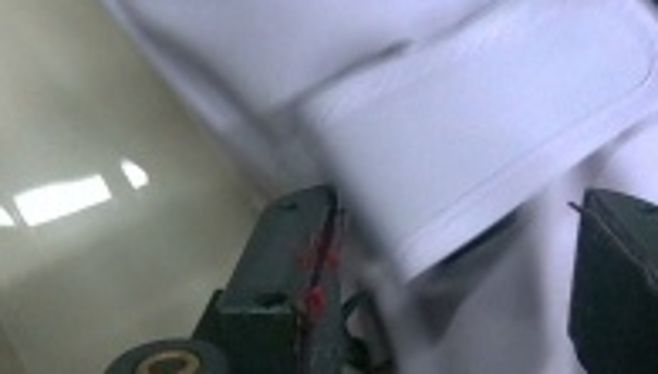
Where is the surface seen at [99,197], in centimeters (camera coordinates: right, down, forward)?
(-5.2, 0.3, 17.4)

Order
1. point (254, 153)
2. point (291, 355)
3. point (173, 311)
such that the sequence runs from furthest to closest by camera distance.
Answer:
point (173, 311) > point (254, 153) > point (291, 355)

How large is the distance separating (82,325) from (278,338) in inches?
4.25

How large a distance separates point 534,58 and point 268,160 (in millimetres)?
41

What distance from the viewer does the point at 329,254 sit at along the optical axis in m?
0.085

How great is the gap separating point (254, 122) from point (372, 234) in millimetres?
26

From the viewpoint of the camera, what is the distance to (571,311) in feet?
0.295

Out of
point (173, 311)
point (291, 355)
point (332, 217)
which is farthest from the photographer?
point (173, 311)

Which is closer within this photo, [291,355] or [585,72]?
[291,355]

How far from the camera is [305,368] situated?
0.240 feet

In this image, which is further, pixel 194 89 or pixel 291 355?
pixel 194 89

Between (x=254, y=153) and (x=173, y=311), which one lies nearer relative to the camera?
(x=254, y=153)

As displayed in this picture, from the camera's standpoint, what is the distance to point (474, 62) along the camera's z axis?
0.094m

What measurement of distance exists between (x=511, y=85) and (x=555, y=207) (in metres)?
0.017

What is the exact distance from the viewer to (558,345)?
92 mm

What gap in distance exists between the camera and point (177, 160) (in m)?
0.178

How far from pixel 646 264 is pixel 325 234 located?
37 mm

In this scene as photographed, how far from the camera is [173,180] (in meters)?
0.177

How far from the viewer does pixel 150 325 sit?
0.550ft

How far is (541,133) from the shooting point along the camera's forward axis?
0.093 metres

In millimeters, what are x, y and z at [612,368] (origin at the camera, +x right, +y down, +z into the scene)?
(32, 21, 80)

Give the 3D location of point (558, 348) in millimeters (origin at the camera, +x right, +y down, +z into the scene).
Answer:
(30, 21, 92)

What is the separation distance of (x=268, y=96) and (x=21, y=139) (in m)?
0.096
